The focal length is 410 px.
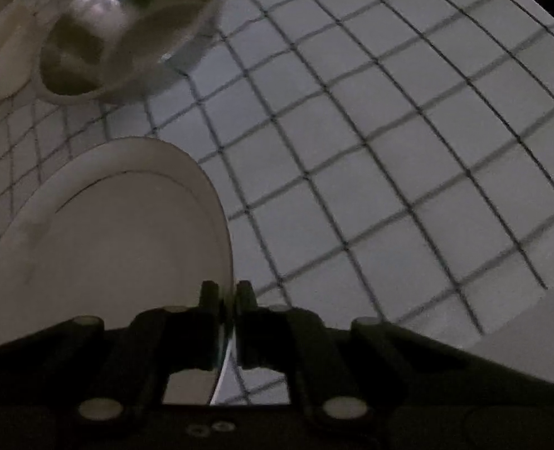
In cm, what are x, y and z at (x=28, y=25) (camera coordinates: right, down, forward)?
(-25.3, -20.6, 33.6)

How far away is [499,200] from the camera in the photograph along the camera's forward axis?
190mm

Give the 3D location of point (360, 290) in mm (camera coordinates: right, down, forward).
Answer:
(41, 32, 198)

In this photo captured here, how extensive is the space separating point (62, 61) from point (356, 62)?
0.793 ft

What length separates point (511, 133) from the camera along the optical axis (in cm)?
19.8

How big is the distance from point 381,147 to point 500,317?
4.33 inches

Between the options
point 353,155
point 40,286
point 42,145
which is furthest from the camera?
point 42,145

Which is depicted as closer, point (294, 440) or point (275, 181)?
point (294, 440)

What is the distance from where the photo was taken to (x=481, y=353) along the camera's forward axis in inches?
6.66

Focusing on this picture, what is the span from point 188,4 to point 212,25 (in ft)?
0.28

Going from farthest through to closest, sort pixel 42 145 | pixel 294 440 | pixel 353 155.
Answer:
pixel 42 145 > pixel 353 155 > pixel 294 440

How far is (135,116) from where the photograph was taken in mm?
291

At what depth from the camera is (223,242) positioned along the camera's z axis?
150 millimetres

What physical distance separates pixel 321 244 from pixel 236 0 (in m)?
0.22

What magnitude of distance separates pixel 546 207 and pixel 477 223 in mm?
40

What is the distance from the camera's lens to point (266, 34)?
0.28 metres

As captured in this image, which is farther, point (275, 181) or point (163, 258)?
point (275, 181)

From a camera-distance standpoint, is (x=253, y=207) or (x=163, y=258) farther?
(x=253, y=207)

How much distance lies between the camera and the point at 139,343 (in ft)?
0.25

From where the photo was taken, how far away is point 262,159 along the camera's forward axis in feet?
0.79

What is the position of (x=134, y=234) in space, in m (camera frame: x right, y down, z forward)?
(-0.064, 0.005, 0.179)

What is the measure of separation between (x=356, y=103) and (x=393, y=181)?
0.184 ft

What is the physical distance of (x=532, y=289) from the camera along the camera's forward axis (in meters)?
0.17
